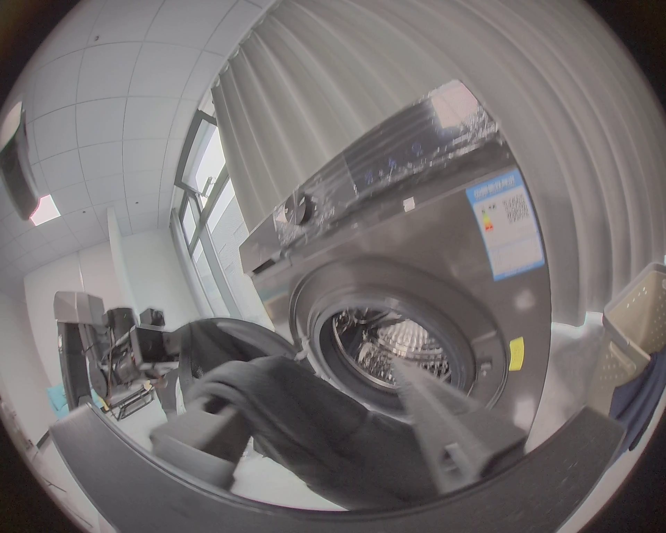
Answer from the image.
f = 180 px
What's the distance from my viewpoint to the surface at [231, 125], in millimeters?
The surface at [231, 125] sits about 1062 mm away.

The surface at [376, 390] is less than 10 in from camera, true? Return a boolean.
false

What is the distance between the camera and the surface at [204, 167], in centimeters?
195.4 cm or so.

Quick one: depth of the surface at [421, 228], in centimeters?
The depth is 19.9 cm.

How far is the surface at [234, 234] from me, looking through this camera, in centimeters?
I'd estimate 193.3 cm.

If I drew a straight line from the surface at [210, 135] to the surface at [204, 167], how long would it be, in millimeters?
Around 465 mm, point to point.

